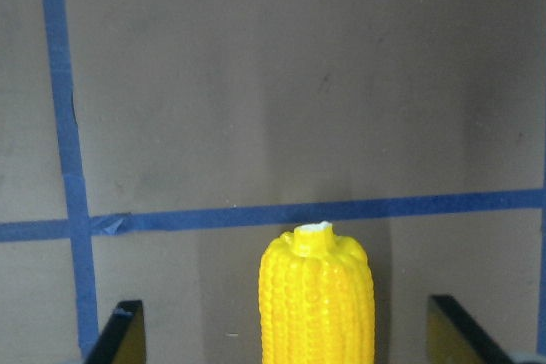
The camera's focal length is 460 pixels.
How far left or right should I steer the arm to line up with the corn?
Close to 1.6 centimeters to the right.

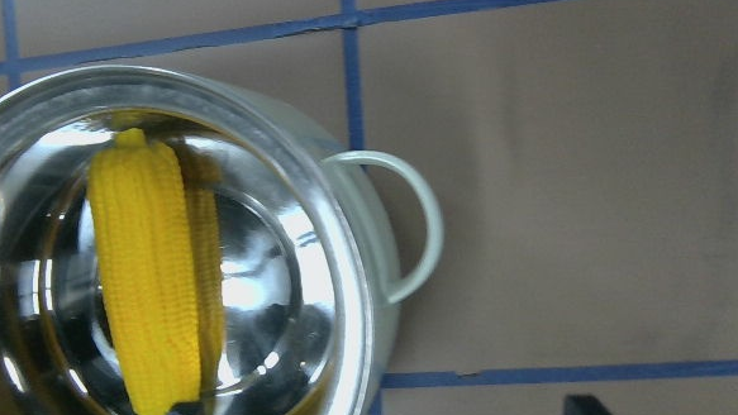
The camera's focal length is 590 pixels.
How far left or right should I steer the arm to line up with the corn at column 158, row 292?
Close to 10.9 centimeters to the left.

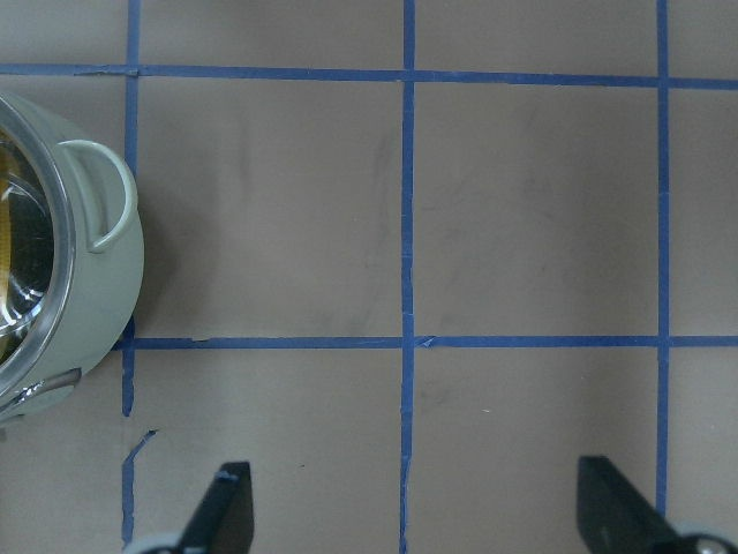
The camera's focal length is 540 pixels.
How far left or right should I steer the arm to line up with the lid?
Close to 28.5 centimeters to the left.

